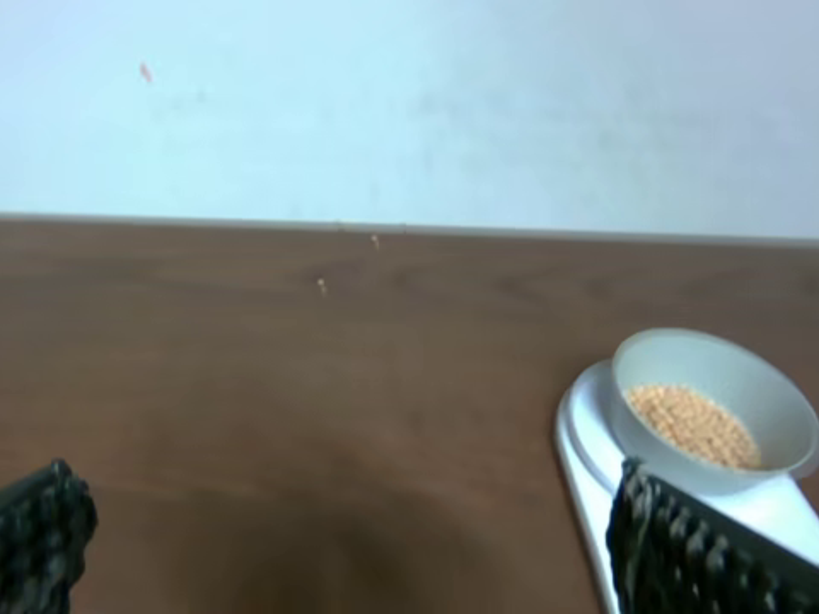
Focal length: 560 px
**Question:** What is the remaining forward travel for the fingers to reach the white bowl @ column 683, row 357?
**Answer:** 0.269 meters

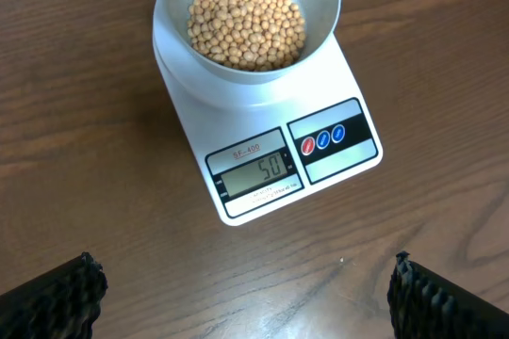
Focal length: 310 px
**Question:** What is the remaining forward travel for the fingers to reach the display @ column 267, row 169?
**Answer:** 0.155 meters

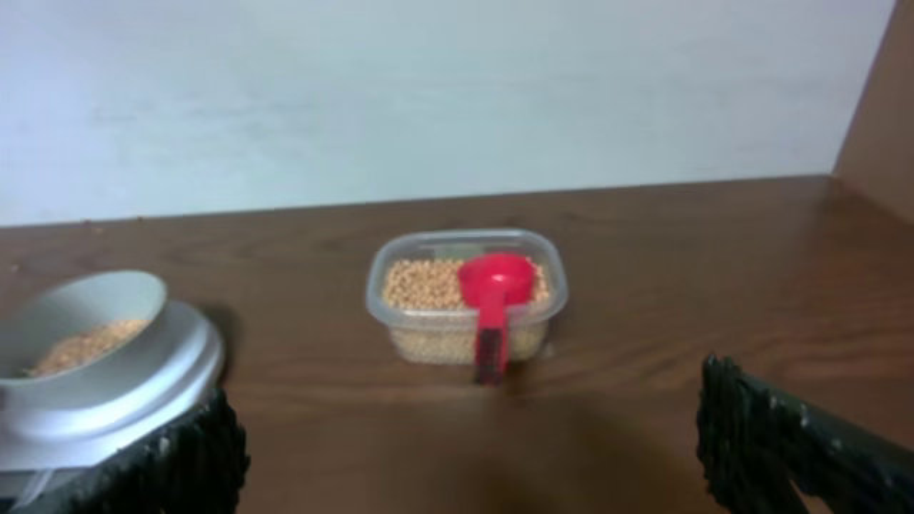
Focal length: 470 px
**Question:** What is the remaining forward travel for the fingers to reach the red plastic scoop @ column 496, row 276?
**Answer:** 0.286 meters

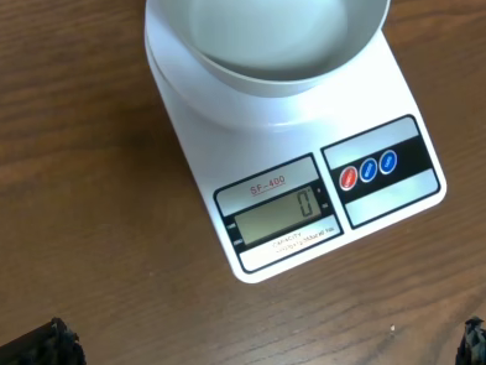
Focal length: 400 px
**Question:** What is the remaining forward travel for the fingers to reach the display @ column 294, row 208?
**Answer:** 0.154 meters

